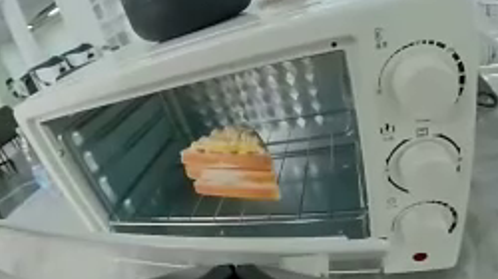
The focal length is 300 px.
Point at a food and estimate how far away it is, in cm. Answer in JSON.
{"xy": [234, 166], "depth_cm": 30.4}
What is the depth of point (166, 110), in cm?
51.6
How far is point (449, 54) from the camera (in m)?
0.153
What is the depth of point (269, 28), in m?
0.180
